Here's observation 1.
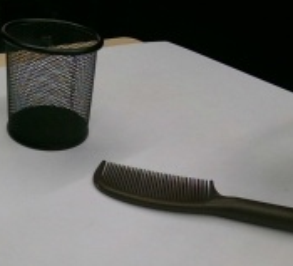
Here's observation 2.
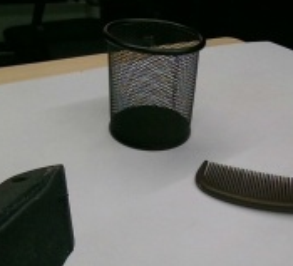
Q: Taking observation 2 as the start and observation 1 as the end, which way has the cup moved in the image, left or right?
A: left
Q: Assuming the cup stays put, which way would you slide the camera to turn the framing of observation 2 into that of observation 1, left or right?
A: right
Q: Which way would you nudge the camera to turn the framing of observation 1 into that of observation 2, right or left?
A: left
